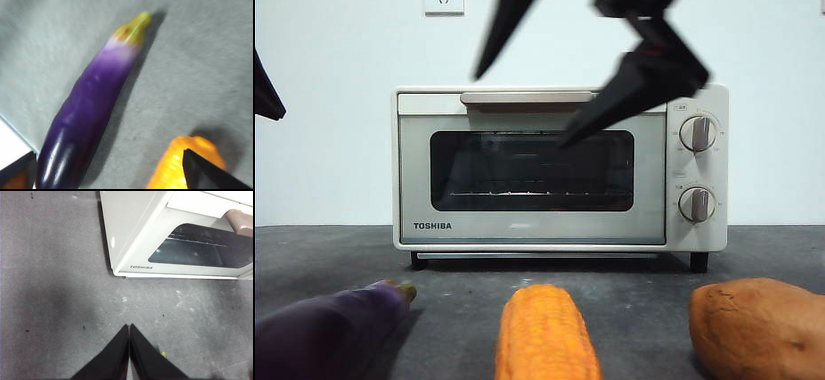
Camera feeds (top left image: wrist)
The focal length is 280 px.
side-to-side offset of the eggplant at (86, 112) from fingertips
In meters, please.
0.021 m to the left.

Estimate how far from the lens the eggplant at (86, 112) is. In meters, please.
0.250 m.

